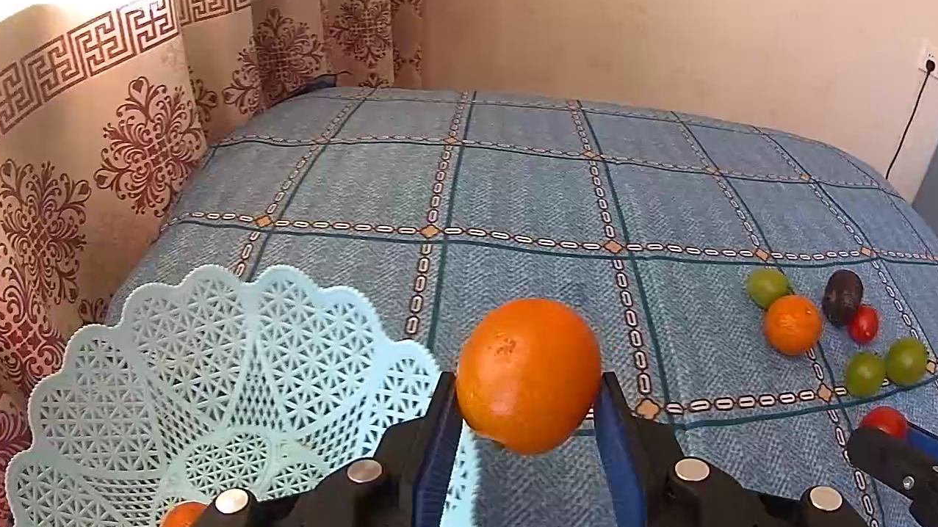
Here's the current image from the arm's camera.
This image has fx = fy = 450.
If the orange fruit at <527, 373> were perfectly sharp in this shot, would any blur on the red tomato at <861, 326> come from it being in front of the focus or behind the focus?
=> behind the focus
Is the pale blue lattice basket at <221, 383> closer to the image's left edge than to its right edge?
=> yes
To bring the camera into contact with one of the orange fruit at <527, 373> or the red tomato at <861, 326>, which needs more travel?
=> the red tomato
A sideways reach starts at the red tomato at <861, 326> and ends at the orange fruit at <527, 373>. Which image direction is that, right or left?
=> left
